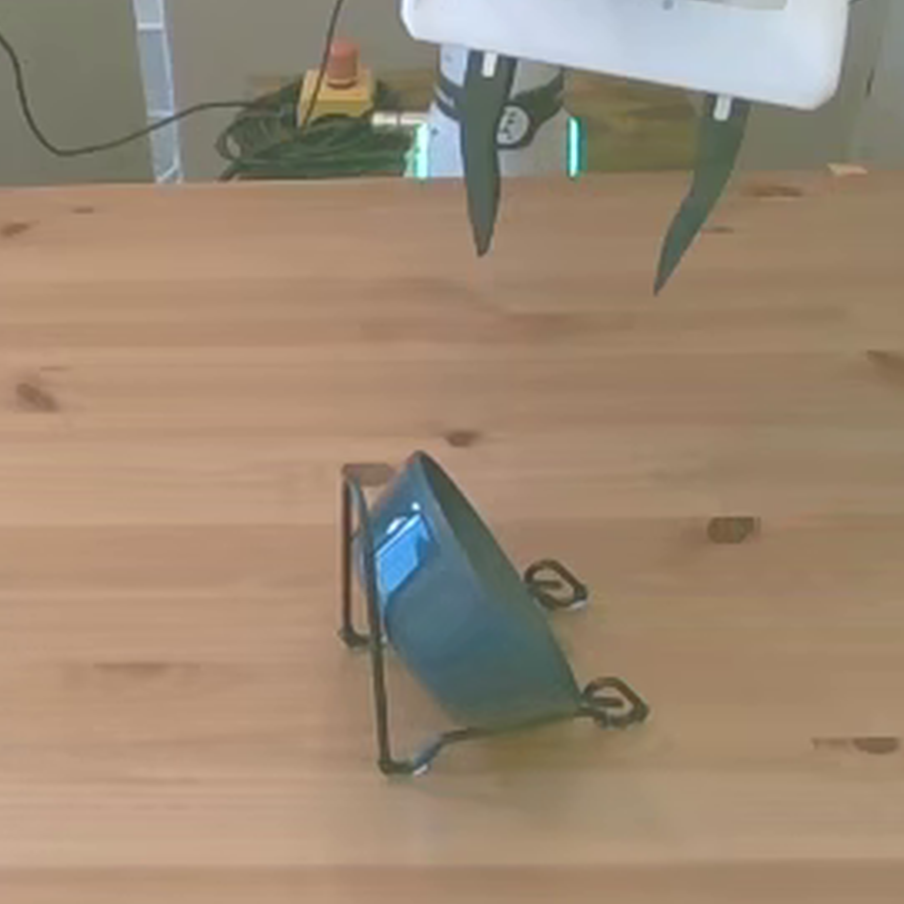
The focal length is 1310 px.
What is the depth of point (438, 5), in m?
0.612
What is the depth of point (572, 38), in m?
0.595
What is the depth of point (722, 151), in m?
0.592
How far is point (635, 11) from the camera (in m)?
0.583
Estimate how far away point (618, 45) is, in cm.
58.8
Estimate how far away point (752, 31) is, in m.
0.568
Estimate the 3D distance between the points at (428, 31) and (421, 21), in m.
0.006
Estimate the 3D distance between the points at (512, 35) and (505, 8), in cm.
1.3
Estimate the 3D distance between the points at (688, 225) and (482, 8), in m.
0.139
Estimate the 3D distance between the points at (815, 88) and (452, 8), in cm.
16.5
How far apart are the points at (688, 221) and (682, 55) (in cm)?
7.8
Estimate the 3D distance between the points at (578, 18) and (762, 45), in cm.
8.0
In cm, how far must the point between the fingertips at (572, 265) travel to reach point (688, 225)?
6.1
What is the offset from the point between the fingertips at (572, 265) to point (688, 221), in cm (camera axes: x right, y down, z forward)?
4.7, -2.0, -3.5
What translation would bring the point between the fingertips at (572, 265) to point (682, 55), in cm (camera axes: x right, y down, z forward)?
3.7, -9.3, -6.0
